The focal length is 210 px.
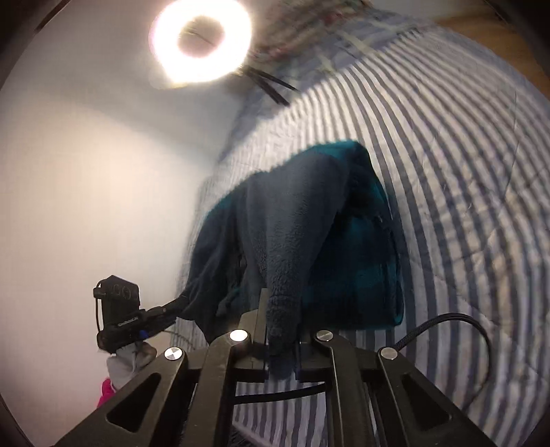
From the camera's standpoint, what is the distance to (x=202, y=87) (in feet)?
3.15

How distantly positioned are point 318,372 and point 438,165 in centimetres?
22.4

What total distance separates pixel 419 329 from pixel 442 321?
22 millimetres

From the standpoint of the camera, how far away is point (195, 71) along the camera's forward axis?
44.6 cm

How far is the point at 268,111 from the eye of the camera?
25.37 inches

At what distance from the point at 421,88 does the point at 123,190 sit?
86.6 centimetres

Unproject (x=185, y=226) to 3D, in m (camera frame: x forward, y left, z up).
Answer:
(0.767, 0.349, 0.048)

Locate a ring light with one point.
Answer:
(200, 41)

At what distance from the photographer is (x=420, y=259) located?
0.528 feet

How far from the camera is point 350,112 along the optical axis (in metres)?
0.31

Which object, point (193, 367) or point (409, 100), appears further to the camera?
point (409, 100)

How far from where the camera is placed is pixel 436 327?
0.420 feet

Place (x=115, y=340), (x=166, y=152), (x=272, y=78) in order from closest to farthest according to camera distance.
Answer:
(x=115, y=340), (x=272, y=78), (x=166, y=152)

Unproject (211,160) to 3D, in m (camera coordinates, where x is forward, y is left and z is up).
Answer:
(0.919, 0.301, 0.363)

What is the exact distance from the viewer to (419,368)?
0.403 ft

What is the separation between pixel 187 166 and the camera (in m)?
0.82

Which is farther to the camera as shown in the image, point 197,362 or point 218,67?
point 218,67

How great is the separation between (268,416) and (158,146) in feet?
3.08
